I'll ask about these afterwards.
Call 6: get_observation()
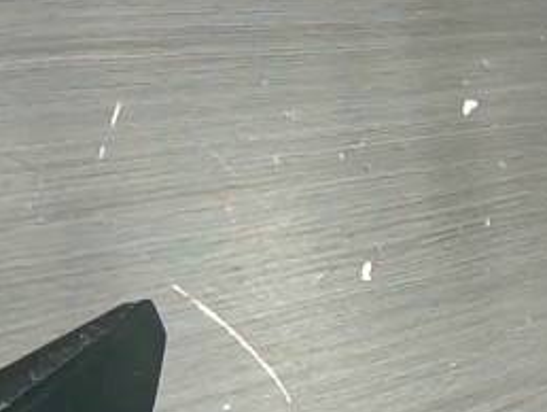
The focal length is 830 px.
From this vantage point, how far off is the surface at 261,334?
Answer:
38.3 cm
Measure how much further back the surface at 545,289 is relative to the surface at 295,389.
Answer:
6.6 cm
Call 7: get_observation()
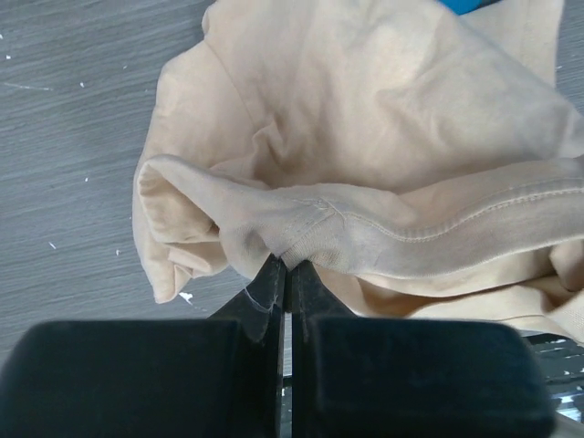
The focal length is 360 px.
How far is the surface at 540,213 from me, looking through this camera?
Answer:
15.2 cm
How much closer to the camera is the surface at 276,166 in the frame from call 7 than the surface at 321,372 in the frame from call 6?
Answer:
15.2 cm
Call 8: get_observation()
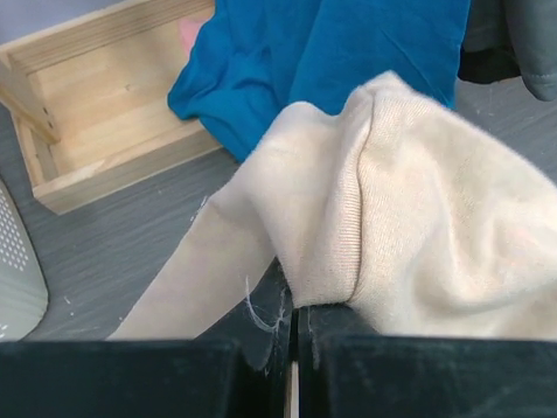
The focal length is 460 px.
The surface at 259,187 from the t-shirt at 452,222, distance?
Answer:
5.5 cm
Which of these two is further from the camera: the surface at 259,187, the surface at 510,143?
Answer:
the surface at 510,143
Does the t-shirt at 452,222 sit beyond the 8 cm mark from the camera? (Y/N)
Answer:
Y
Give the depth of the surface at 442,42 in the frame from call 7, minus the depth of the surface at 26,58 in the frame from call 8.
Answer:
-43.9 cm
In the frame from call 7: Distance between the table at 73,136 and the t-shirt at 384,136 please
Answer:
23.9 cm
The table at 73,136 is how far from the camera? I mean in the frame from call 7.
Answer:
28.0 cm
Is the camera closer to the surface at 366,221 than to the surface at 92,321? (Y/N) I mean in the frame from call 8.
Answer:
Y
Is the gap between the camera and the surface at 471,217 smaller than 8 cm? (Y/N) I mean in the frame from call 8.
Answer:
N
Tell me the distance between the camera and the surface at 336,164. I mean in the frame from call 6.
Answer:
40.1 cm
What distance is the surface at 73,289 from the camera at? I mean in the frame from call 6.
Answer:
35.1 cm
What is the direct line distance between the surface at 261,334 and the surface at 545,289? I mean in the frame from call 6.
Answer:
17.5 cm
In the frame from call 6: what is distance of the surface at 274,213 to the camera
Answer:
38.7 cm
